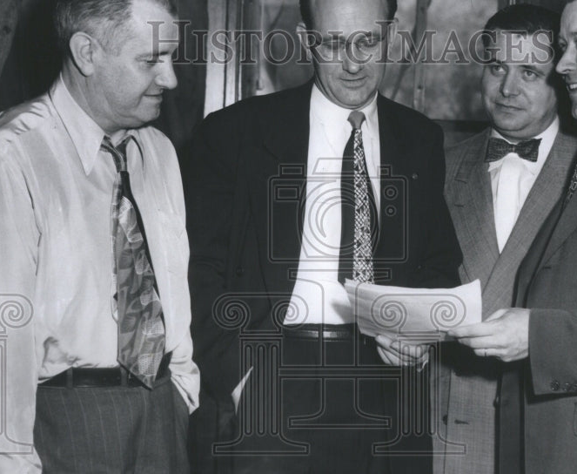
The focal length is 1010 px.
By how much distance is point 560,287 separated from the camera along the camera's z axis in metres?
2.76

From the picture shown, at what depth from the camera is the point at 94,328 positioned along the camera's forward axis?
283 centimetres

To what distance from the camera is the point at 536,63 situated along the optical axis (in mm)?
2976

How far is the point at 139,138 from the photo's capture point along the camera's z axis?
116 inches

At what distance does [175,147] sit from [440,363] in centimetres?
101

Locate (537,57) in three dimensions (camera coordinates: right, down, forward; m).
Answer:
(0.74, -0.53, 2.98)

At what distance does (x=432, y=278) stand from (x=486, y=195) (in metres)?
0.30

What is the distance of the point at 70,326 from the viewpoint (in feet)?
9.31

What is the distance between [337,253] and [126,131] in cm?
70

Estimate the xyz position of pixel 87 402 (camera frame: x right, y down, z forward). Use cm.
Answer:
(-56, 46, 284)

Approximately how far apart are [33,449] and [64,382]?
21cm

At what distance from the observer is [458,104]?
308 centimetres

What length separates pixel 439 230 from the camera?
2989mm

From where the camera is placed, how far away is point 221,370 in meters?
2.96

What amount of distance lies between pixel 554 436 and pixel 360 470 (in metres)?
0.57

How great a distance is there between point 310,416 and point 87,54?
1215 mm

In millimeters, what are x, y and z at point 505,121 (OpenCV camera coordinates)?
(652, -347, 3024)

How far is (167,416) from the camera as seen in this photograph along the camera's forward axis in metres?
2.93
